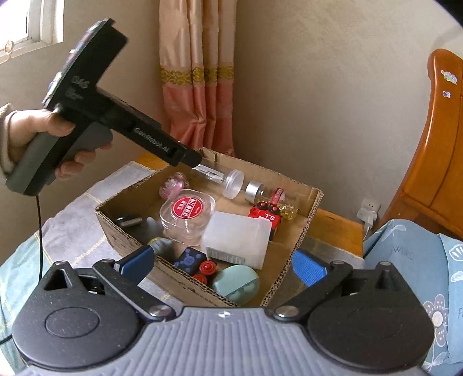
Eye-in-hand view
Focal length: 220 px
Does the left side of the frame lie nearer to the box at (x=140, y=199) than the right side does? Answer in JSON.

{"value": "yes"}

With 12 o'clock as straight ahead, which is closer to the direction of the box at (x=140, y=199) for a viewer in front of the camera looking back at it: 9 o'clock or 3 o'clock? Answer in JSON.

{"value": "3 o'clock"}

